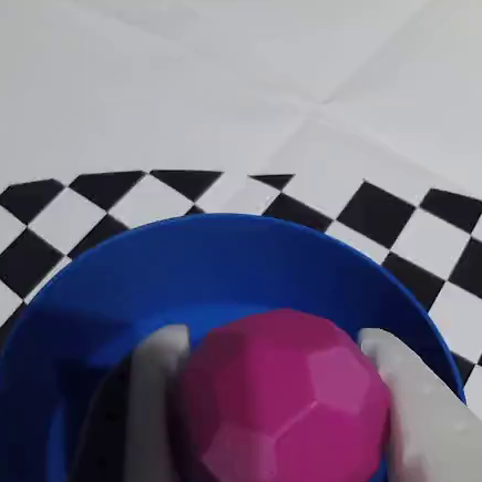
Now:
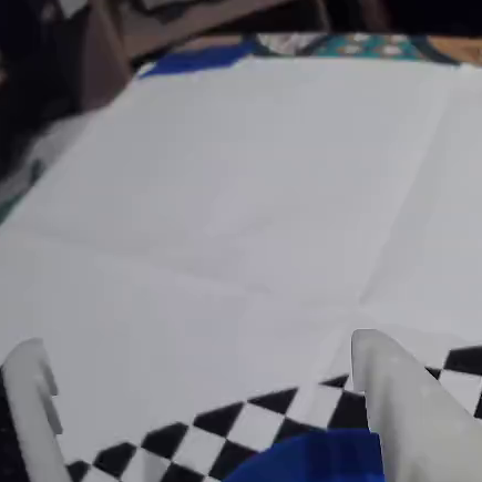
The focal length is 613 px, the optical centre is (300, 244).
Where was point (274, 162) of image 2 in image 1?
out of view
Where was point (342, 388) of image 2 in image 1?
[280, 189]
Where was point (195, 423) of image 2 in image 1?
[73, 186]
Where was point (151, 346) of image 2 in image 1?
[53, 86]
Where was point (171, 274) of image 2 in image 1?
[106, 19]
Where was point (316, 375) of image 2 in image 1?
[250, 167]
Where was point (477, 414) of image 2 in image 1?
[452, 278]
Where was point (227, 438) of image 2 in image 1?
[109, 212]
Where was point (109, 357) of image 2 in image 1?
[0, 91]
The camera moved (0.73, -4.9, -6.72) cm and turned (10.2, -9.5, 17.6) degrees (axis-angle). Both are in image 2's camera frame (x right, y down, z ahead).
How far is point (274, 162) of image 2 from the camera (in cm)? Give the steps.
In image 1: out of view, so can't triangulate
Estimated depth ≈ 38.8 cm
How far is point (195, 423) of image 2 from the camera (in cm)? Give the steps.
In image 1: (73, 186)
Lens distortion: too large to triangulate
Estimated depth ≈ 26.7 cm
